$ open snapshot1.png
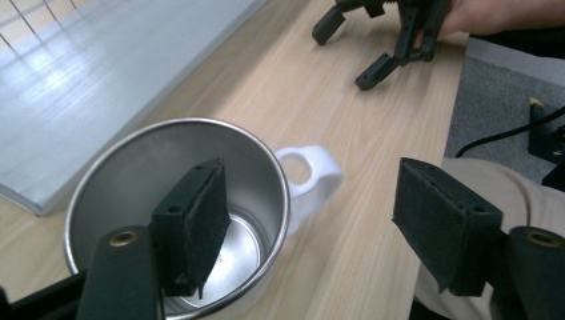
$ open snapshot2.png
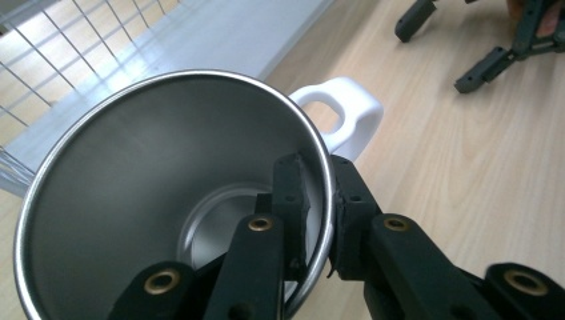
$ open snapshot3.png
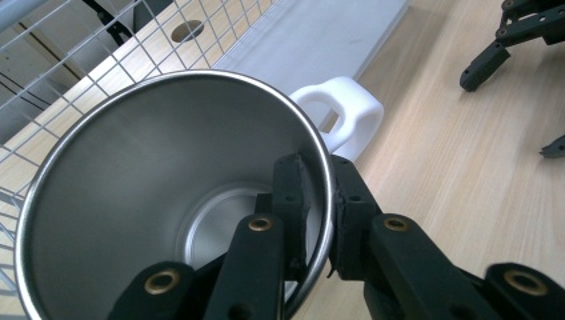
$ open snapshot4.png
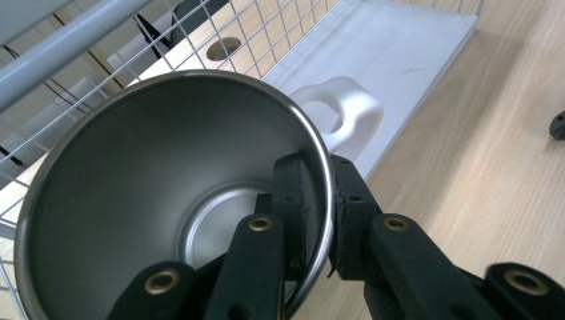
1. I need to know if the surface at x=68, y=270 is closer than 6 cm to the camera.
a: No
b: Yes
a
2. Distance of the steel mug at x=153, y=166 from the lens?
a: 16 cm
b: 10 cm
a
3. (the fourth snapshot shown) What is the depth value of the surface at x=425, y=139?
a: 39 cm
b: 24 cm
b
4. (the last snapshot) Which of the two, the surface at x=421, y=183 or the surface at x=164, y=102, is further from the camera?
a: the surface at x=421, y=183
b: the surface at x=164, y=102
a
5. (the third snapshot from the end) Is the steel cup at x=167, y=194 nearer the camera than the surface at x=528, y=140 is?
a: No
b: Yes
b
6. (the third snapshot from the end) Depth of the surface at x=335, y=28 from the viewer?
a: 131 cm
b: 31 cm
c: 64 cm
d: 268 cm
b
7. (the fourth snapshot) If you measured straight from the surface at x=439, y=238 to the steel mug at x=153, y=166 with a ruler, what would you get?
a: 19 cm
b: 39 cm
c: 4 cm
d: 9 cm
a
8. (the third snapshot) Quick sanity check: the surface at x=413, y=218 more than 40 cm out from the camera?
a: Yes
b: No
b
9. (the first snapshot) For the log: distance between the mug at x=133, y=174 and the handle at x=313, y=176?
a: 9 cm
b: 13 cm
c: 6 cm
a
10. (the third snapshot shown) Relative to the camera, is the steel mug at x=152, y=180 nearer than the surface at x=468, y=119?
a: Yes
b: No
a
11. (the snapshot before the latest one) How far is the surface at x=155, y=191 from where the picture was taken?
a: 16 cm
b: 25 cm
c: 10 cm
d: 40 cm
a
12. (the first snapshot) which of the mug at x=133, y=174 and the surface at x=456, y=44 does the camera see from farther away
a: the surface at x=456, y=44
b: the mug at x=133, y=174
a
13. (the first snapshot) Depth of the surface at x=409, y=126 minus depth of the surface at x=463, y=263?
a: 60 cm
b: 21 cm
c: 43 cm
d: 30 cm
b
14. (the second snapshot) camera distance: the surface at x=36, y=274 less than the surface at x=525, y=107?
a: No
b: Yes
b
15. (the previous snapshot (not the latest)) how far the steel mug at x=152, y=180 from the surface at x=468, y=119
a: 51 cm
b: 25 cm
b
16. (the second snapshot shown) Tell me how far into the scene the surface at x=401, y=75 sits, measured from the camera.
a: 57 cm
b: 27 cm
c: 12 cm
b
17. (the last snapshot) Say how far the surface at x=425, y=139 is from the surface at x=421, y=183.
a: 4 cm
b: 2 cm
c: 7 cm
a
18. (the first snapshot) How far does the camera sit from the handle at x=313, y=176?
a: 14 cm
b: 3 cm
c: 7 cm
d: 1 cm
a
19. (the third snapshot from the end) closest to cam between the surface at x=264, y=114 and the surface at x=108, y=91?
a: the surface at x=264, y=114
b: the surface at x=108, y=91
a
